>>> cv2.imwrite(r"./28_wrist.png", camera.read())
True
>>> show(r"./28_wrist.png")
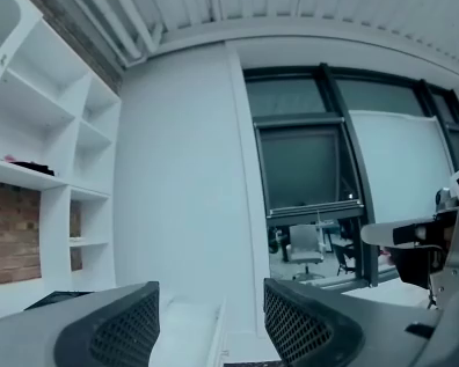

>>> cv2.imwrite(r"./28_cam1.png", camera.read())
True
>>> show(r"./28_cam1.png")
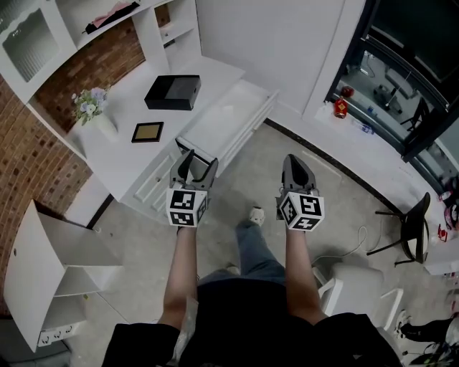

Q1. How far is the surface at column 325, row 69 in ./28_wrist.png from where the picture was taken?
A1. roughly 1656 mm

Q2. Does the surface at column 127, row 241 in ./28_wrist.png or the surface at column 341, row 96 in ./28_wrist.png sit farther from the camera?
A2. the surface at column 341, row 96 in ./28_wrist.png

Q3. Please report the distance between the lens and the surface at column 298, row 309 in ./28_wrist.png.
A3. roughly 63 mm

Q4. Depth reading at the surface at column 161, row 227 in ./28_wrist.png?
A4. roughly 1078 mm

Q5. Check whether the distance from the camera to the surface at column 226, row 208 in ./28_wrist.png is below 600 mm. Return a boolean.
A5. false

